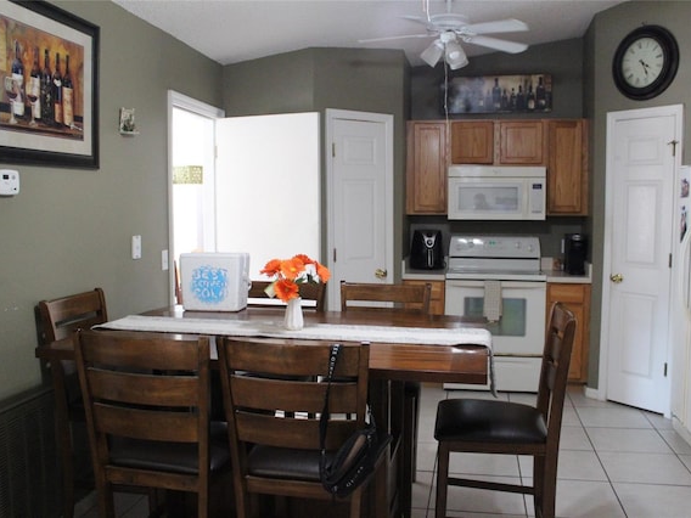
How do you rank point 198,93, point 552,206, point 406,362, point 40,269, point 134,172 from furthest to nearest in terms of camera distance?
point 552,206, point 198,93, point 134,172, point 40,269, point 406,362

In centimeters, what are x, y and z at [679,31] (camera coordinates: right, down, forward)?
(204, -139, 404)

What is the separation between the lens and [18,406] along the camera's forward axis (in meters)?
2.63

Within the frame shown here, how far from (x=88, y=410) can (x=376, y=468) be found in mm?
971

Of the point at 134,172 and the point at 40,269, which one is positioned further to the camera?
the point at 134,172

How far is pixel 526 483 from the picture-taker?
3354 millimetres

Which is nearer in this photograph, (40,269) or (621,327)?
(40,269)

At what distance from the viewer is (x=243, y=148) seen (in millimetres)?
4501

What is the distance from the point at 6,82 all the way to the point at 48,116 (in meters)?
0.26

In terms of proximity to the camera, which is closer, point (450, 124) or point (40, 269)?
point (40, 269)

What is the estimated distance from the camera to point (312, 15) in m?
3.92

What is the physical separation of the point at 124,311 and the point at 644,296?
3255mm

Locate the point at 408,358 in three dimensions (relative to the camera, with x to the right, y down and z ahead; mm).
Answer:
(221, 350, 2337)

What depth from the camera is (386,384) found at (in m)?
2.48

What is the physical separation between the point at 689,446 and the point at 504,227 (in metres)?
2.28

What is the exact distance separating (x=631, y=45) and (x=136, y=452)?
12.9 ft

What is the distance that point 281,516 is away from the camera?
8.44 ft

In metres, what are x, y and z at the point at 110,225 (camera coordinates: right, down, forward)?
(-1.15, -0.16, 3.24)

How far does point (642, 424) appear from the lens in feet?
13.7

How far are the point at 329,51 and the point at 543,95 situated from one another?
1.83m

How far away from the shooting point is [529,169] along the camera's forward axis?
501 cm

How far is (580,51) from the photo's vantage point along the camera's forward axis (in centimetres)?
525

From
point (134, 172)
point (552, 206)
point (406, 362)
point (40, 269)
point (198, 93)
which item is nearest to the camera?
point (406, 362)
